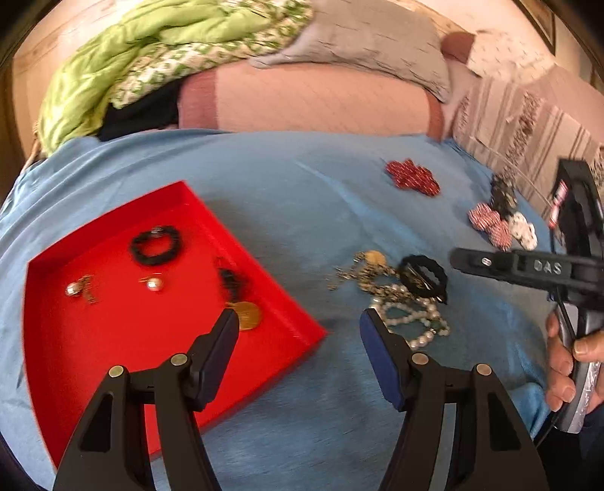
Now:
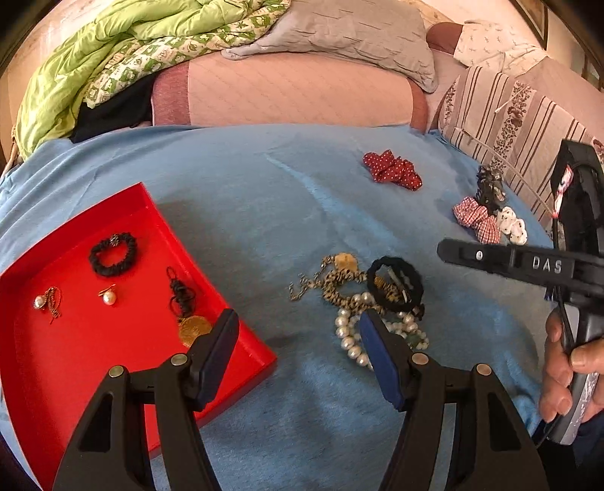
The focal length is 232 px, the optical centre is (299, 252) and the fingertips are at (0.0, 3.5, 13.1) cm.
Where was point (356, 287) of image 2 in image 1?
[387, 280]
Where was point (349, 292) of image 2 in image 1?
[381, 283]
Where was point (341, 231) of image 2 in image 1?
[370, 232]
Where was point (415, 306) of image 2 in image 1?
[440, 295]
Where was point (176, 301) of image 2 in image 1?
[224, 288]
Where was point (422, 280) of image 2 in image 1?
[446, 273]
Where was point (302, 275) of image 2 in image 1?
[338, 268]
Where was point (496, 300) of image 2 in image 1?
[508, 296]
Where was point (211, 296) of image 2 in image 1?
[261, 284]
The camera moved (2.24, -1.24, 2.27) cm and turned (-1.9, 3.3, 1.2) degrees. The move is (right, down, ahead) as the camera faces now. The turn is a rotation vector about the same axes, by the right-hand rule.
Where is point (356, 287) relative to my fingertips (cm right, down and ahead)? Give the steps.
In image 1: (387, 280)
Lens distortion: small
Without the rotation = (387, 280) rotated by (1.9, -3.3, -1.2) degrees = (372, 270)
Shift in y = 270 - 287 = -17 px
Pixels from centre = 270 - 252 = 18 px
Depth = (focal length × move down - pixels from centre × move ahead) / shift = (232 × (-1.24) - 18 × 2.27) / (-17) = (-287.68 - 40.86) / (-17) = -328.54 / (-17) = 19.3 cm
Right of the camera ≈ 4.9 cm
Down from the camera ≈ 3.0 cm
From the fingertips = (right, down, depth) - fingertips = (4.9, 3.0, 19.3) - (0.0, 3.5, 13.1) = (4.9, -0.5, 6.2) cm
Would the fingertips close on that exact spot? no
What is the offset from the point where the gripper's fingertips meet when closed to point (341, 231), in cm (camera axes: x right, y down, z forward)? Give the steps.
In image 1: (370, 232)
Lens distortion: too large to triangulate
Depth by eye ≈ 24.7 cm
Right of the camera = (x - centre x) × depth / focal length = (341 - 299) × 24.7 / 232 = 4.5 cm
Down from the camera = (y - centre y) × depth / focal length = (231 - 252) × 24.7 / 232 = -2.2 cm
From the fingertips = (right, down, depth) - fingertips = (4.5, -2.2, 24.7) - (0.0, 3.5, 13.1) = (4.5, -5.7, 11.6) cm
Would the fingertips close on that exact spot? no
